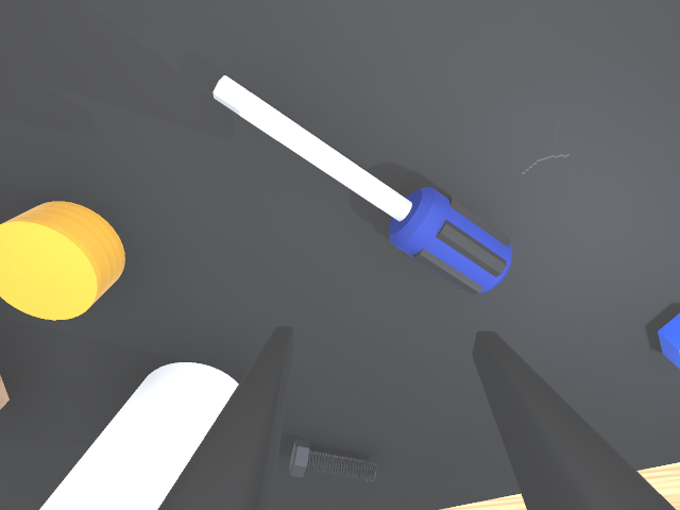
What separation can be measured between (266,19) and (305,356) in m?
0.143

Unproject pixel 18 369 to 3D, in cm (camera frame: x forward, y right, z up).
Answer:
(20.1, -16.1, -5.7)

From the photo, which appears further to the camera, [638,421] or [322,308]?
[638,421]

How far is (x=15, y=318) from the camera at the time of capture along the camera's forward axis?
7.37 inches

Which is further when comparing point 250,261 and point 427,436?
point 427,436

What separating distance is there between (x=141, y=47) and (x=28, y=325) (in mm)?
141

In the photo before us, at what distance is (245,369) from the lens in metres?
0.200

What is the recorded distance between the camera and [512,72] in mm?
140

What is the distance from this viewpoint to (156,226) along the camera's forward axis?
0.166 metres

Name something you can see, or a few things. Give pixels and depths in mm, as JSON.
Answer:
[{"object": "screwdriver", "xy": [417, 219], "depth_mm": 138}, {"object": "cylinder", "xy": [57, 259], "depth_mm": 148}, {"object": "cup", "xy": [147, 441], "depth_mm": 151}]

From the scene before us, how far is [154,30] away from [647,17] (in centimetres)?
16.3

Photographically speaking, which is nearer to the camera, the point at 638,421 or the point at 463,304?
the point at 463,304

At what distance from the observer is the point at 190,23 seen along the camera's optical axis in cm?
13.4

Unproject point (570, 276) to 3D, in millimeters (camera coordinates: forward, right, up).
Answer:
(176, 101, -10)

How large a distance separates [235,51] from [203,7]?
0.016 meters

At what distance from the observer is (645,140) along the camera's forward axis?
15.0 centimetres

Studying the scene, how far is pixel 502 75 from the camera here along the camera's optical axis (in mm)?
140

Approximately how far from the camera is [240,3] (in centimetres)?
13.1
